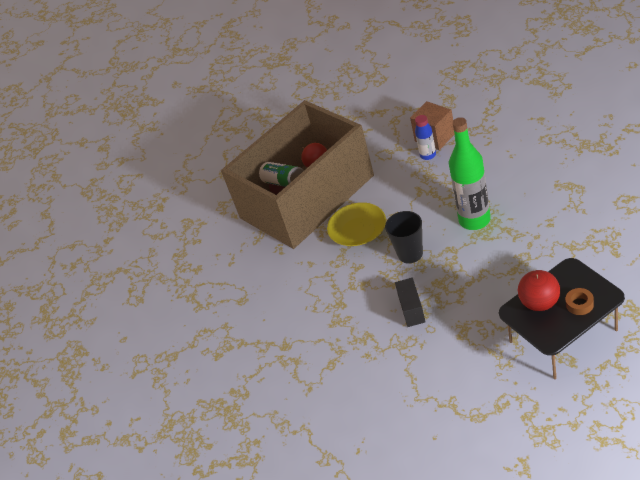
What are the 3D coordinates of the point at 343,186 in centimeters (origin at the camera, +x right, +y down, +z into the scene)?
(5.8, -13.3, 239.5)

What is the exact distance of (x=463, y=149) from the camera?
6.927 ft

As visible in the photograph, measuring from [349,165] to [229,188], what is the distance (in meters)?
0.302

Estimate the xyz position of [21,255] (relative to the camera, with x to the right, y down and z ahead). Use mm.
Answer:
(-792, 41, 2563)

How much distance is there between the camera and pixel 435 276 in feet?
7.196

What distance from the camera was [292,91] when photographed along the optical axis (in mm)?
2790

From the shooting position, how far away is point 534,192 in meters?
2.303

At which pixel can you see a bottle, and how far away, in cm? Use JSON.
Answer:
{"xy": [468, 180], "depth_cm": 214.9}

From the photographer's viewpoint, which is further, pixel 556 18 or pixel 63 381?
pixel 556 18

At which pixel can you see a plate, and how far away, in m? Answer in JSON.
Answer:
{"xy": [356, 224], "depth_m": 2.357}

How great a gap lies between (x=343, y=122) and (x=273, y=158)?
20.9 cm

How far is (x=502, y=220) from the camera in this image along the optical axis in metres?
2.265

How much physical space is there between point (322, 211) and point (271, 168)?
16.4 centimetres

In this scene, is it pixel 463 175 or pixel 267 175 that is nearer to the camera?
pixel 463 175

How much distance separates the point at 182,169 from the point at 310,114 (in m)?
0.421

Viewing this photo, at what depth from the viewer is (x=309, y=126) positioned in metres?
2.505

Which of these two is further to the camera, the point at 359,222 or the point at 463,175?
the point at 359,222

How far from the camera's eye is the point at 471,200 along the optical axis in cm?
219.3

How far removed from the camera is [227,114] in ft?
9.135
